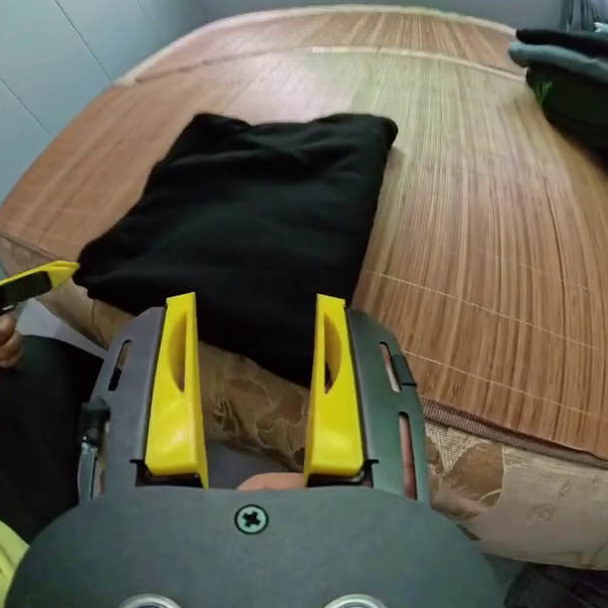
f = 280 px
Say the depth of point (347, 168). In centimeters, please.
Depth: 25.9 centimeters.
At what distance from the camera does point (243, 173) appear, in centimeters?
About 28.4 centimeters from the camera.
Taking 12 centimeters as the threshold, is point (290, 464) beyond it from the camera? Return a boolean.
True
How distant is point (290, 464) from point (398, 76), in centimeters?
Straight line: 67.0 centimeters.
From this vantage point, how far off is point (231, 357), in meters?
Roughly 0.244 meters from the viewpoint.
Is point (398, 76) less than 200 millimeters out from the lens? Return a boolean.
False
